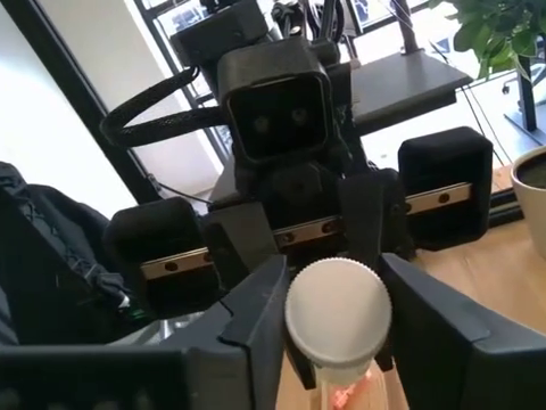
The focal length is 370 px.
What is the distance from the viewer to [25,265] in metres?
1.135

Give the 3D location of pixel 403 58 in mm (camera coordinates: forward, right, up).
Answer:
(1338, 489, 547)

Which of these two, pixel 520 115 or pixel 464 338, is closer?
pixel 464 338

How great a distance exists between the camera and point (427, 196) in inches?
7.17

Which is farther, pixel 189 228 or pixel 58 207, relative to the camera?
pixel 58 207

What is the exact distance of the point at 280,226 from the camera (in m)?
0.180

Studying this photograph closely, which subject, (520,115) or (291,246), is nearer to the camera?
(291,246)

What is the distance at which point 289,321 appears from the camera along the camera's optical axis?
0.088 m

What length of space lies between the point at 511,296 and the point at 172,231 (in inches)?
20.03

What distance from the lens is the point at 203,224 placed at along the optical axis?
17.0 centimetres

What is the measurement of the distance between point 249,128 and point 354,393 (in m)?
0.433

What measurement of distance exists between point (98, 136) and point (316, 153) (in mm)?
519

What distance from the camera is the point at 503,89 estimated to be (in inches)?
124.60

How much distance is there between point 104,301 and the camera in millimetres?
837

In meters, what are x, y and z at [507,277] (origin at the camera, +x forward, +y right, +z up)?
(0.521, 0.353, -0.109)

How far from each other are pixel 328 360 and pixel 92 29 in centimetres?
357.7

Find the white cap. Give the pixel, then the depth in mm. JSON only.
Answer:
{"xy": [338, 310], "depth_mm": 88}

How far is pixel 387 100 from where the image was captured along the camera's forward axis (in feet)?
3.222
